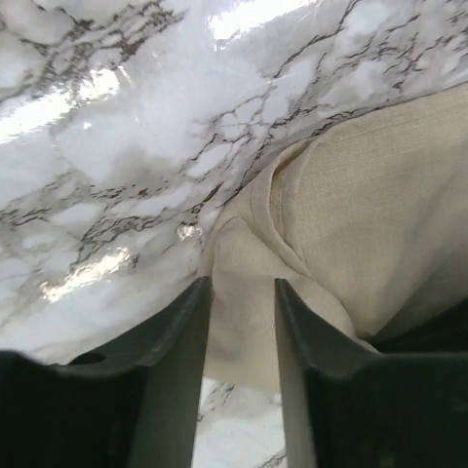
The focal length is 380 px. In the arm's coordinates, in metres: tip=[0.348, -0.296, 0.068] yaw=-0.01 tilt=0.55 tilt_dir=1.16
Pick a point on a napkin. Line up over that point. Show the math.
Napkin: at (403, 196)
Spot straight below the gripper: (227, 250)
Offset right in the image ≈ 0.100 m
Offset up in the image ≈ 0.016 m
Image right, in the arm's axes = (cos(yaw), sin(yaw)) = (cos(-0.01), sin(-0.01)) = (1.000, -0.010)
Image up, in the arm's axes = (-sin(yaw), cos(yaw)) = (0.010, 1.000)
Move = offset right × image right + offset up × image up = 0.100 × (1.000, -0.010) + 0.016 × (0.010, 1.000) = (0.100, 0.015) m
Goal = tip + move = (0.348, -0.296) + (0.100, 0.015) = (0.448, -0.281) m
Length of the move = √(0.100² + 0.015²) = 0.101 m
Lined up to begin with (within 0.02 m)? 0.101 ≥ 0.02, so no
